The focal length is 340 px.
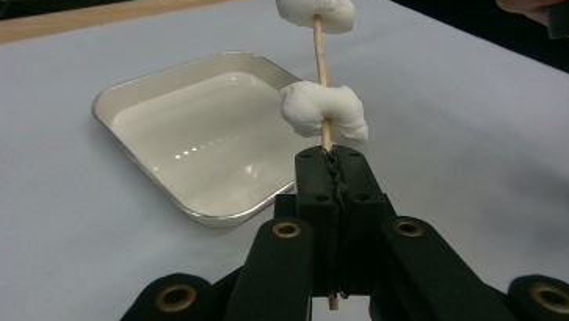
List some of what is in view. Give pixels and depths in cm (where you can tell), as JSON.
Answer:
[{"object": "shallow white square tray", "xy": [141, 94], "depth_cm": 26.7}, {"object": "thin wooden skewer", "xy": [320, 50]}]

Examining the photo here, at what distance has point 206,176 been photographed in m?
0.22

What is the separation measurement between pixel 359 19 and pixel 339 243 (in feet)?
1.46

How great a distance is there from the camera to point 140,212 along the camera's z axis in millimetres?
201

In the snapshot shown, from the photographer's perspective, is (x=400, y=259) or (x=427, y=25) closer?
(x=400, y=259)

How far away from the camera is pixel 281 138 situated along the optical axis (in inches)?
10.17

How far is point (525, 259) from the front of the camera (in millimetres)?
207

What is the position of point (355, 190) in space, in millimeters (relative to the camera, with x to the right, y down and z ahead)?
(17, 7, 81)

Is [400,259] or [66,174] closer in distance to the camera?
[400,259]

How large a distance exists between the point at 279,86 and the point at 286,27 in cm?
14.5

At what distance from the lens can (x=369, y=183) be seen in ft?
0.28

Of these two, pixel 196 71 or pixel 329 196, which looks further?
pixel 196 71

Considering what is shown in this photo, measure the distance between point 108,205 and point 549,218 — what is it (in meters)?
0.29

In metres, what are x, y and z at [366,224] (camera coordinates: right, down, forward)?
(0.019, 0.015, 0.077)

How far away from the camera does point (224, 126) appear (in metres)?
0.26

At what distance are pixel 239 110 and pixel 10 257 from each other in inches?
6.74

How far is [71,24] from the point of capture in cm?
39.7

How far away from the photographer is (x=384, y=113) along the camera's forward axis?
0.30 metres
